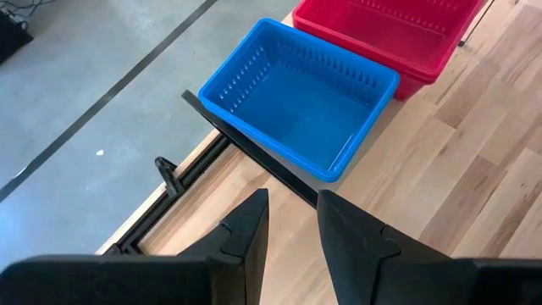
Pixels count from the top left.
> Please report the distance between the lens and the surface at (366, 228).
Roughly 7 centimeters.
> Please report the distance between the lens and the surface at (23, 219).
Roughly 151 centimeters.
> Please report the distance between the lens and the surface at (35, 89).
Roughly 184 centimeters.
